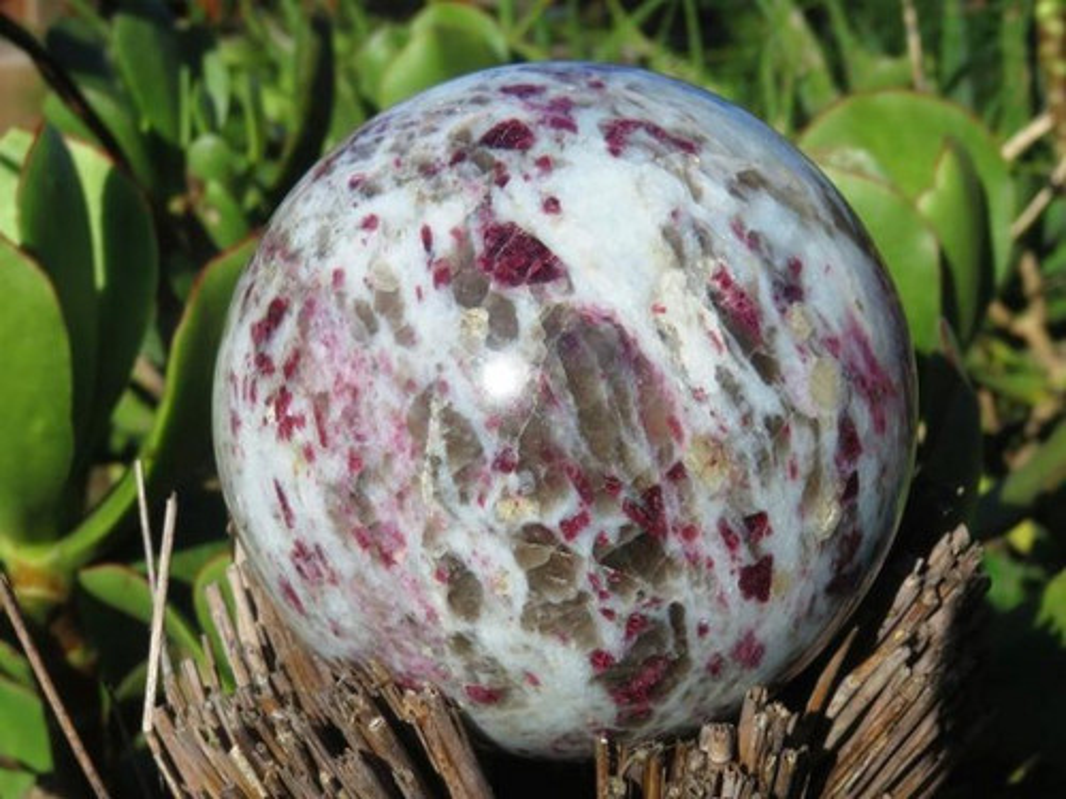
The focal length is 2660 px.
From this vantage point, how far off is the wooden stick near 158,614, in metres? Number only.
0.249
is the eudialyte sphere near 568,403 further away than 0.5 m from cam
Answer yes or no.
no
Would you say the point at 414,621 is behind the point at 111,601, depth-wise, from the camera's view? Answer yes or no.
no
Compute the depth of the green leaf near 62,254 in camera coordinates. (Unit: metres) Number only.
0.289
Relative to the camera, is the thick fleshy leaf near 175,410 farther off than the point at 395,201? Answer yes or no.
yes
What depth would a depth sensor at the camera report for the point at 559,77, in metres? Number only.
0.243
